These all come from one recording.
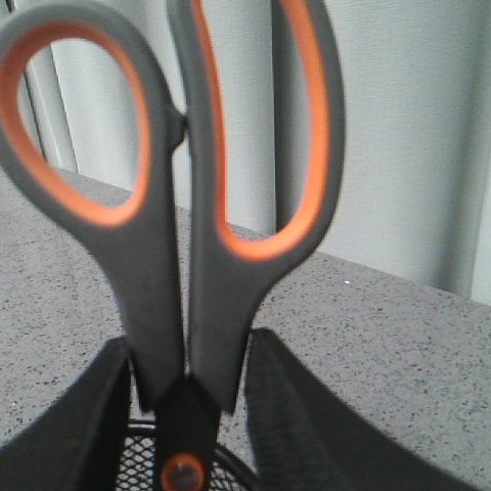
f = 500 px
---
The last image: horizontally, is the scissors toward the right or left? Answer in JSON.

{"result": "left"}

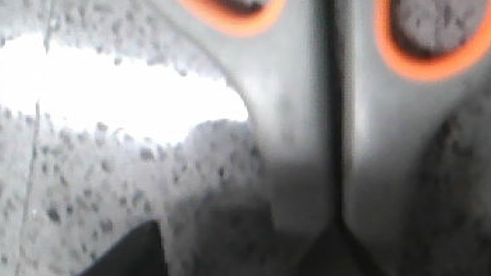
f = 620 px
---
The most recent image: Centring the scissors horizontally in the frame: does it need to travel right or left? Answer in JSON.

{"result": "left"}

